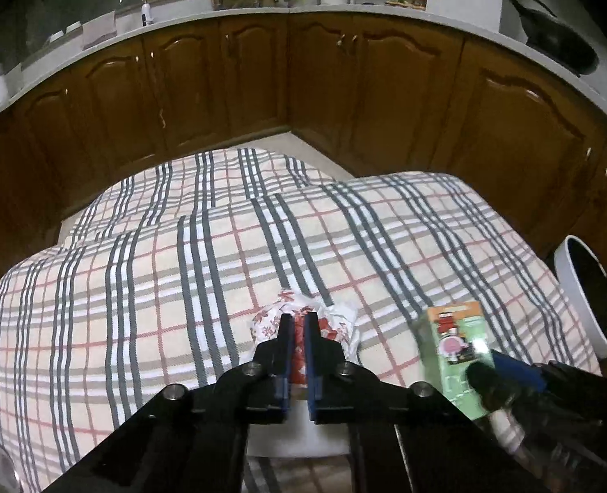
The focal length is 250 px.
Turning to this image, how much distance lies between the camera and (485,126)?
50.1 centimetres

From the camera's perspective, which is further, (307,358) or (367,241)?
(367,241)

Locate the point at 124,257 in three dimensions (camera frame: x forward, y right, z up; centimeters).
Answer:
(19.7, -16.8, -0.9)

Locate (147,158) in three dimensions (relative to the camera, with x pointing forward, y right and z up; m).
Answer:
(1.026, -0.763, 0.441)

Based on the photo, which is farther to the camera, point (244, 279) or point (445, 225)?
point (445, 225)

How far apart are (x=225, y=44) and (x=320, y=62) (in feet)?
1.47

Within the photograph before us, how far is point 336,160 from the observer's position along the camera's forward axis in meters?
1.18

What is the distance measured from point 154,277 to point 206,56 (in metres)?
1.15

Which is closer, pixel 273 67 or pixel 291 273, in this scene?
pixel 291 273

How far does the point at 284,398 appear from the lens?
0.07 m

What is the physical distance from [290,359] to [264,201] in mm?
191

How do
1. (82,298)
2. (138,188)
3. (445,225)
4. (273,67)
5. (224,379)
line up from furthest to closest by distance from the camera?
(273,67), (138,188), (445,225), (82,298), (224,379)

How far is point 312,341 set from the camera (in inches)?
3.84

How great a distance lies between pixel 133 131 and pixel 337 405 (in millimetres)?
1281

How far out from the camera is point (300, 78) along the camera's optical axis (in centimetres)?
107.0

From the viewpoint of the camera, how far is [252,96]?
44.62 inches

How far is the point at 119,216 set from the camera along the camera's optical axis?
1.074 feet

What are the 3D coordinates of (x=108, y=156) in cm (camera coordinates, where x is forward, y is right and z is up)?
(87.7, -91.0, 43.5)

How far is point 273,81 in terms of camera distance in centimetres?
112.4

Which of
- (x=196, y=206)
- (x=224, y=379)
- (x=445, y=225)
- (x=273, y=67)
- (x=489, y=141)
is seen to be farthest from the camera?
(x=273, y=67)

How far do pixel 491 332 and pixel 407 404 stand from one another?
172mm

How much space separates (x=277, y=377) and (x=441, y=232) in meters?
0.23

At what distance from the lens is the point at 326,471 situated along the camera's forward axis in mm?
108
